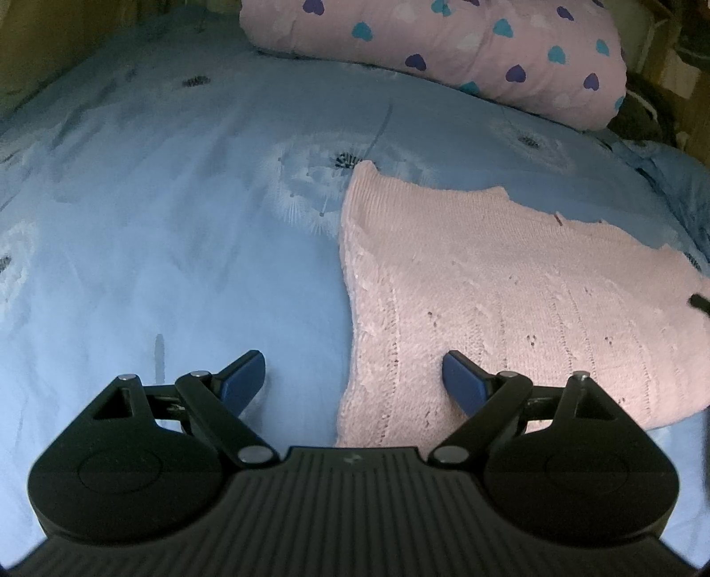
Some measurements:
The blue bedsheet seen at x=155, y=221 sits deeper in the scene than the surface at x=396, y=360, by 3.4 inches.
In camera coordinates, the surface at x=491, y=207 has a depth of 11.5 inches.
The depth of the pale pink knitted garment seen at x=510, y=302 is 7.8 inches.
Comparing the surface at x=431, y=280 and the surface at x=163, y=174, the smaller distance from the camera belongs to the surface at x=431, y=280.
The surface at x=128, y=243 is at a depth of 8.7 inches.
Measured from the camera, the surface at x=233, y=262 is 8.9 inches away.
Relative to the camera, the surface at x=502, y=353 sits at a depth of 6.7 inches.
